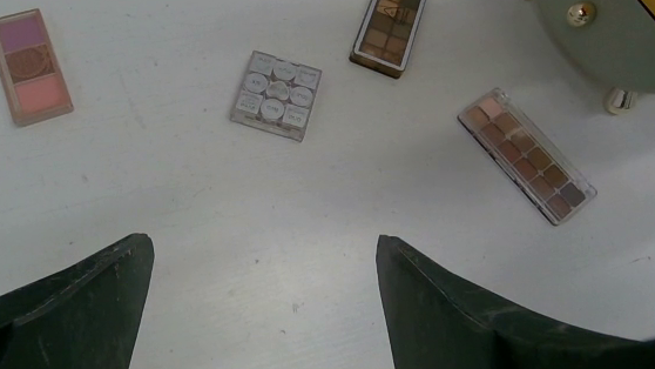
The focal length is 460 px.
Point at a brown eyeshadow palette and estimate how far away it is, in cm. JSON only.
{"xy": [507, 135], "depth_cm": 41.9}
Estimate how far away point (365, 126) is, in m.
0.408
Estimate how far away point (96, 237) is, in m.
0.343
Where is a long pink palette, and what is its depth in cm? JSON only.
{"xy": [33, 80], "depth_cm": 37.8}
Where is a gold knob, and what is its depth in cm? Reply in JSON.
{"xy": [581, 13], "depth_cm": 40.7}
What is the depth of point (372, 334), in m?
0.342
